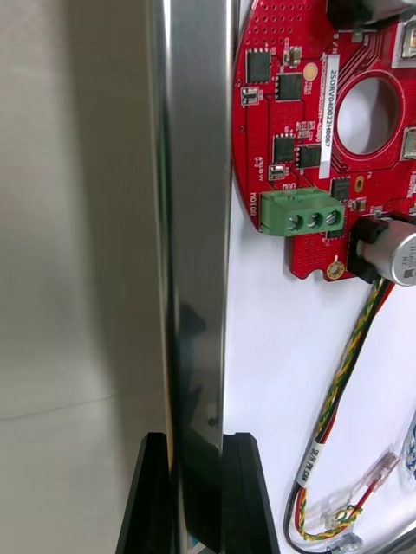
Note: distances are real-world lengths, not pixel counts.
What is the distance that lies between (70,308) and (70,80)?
0.059 m

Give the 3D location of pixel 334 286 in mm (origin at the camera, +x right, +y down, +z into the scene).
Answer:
(53, 4, 136)

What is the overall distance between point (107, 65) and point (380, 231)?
0.313ft

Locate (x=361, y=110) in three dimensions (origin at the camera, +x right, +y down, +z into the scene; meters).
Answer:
(0.052, -0.053, 0.108)

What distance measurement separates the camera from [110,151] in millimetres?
87

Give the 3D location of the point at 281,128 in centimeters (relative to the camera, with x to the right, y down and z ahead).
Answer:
(2.4, -4.4, 10.1)

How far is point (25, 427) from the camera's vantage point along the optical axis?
0.108 m

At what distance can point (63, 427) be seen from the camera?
0.113m

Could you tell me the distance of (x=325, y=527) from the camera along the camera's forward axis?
0.695 feet

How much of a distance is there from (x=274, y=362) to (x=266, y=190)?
7.2 centimetres

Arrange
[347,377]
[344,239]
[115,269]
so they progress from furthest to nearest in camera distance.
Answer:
[347,377] → [344,239] → [115,269]

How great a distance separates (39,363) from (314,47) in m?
0.121

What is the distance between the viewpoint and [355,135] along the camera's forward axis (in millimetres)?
111

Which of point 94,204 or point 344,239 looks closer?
point 94,204

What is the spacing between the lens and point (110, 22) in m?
0.077

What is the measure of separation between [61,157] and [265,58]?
0.060 m

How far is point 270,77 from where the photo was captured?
0.309 ft

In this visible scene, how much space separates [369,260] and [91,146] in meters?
0.095

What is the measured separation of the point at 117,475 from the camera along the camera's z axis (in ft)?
0.425

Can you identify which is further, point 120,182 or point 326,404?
point 326,404

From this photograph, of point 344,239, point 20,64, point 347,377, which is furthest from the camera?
point 347,377

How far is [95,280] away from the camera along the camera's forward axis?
0.324ft
